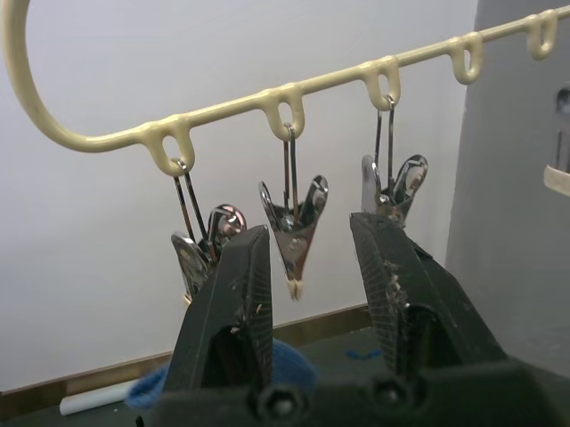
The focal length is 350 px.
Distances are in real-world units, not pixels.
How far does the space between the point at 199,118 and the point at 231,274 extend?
0.369 feet

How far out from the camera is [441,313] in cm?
6.5

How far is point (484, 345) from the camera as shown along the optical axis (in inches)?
2.51

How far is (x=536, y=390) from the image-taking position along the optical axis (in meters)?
0.050

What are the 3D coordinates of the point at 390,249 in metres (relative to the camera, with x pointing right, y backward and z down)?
(0.024, -0.079, 0.008)

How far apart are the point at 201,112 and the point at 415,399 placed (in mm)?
152

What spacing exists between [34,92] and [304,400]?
0.148 metres

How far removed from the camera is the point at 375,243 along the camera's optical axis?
8.2 cm

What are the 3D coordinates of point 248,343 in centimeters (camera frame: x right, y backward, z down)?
(-0.7, -6.7, 2.5)

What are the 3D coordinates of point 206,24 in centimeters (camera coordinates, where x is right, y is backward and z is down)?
(-15.4, -69.8, -37.8)

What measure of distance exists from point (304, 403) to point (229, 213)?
119mm

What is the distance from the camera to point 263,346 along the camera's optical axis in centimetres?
7.3

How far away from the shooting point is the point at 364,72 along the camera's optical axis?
17.3 centimetres

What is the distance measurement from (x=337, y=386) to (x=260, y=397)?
13 millimetres

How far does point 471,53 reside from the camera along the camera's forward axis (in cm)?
19.5

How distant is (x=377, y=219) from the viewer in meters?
0.093

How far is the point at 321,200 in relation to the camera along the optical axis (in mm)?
157

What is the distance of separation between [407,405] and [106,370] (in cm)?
110.4
